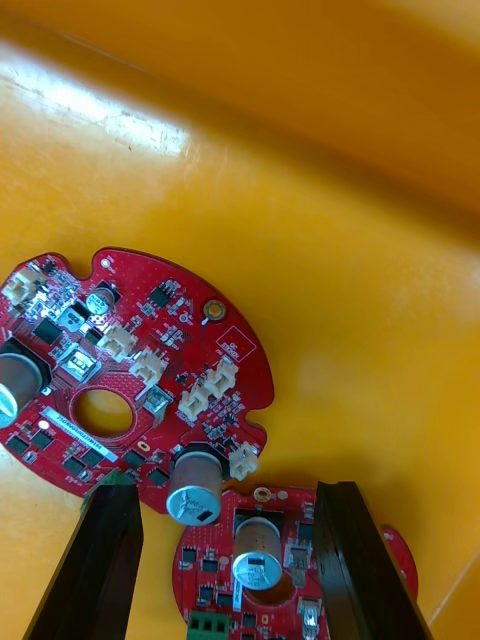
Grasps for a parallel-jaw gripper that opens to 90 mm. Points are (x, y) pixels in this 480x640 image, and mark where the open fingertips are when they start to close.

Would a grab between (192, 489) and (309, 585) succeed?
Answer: No

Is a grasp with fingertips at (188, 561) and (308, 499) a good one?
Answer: Yes

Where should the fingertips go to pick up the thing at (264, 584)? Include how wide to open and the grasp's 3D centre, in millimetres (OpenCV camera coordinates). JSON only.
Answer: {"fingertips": [[199, 547], [308, 530]], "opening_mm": 39, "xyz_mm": [8, 80, 137]}

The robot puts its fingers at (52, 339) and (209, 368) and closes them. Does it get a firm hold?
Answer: No

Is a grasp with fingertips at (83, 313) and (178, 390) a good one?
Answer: Yes

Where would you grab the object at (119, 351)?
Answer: [[71, 300], [188, 401]]

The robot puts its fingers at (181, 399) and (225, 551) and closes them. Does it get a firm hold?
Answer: No

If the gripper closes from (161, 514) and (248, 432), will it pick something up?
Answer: Yes

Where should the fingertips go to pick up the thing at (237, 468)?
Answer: [[167, 534], [240, 410]]

